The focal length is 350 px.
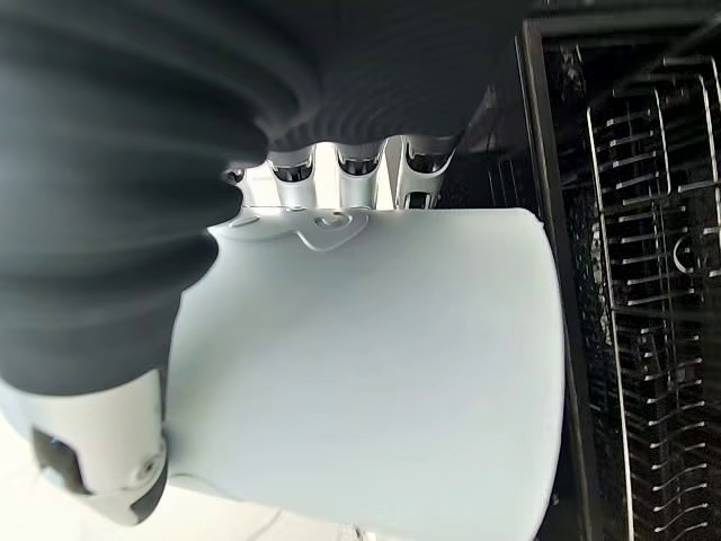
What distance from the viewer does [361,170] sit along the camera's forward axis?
13.4cm

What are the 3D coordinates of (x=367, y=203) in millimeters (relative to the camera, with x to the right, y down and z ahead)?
(11, -37, 153)

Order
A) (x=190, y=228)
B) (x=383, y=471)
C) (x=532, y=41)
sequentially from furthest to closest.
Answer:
(x=532, y=41)
(x=383, y=471)
(x=190, y=228)

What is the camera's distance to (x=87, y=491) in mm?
73

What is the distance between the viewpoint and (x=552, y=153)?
218 mm

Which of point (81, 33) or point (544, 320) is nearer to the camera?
point (81, 33)

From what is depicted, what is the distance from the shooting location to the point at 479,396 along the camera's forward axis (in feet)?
0.26

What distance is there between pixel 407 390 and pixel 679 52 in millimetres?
287

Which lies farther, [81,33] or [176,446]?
[176,446]

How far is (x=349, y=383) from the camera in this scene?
8.5 cm

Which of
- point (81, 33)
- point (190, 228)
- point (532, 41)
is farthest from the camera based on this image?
point (532, 41)

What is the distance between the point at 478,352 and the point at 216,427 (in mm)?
66

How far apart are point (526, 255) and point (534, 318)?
1.7 cm

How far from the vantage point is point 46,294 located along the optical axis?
0.166 ft

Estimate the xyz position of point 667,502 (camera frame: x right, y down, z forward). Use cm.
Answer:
(26.4, 17.4, 28.4)

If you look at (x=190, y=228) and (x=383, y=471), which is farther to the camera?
(x=383, y=471)

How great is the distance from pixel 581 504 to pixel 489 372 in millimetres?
277

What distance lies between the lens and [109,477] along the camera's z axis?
0.239 feet

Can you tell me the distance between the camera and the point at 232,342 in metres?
0.09

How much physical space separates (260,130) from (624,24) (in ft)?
0.86

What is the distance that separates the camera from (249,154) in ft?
0.21

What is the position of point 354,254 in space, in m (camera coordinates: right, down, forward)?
(0.003, -0.009, 0.097)

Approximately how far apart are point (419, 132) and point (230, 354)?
7.3 centimetres
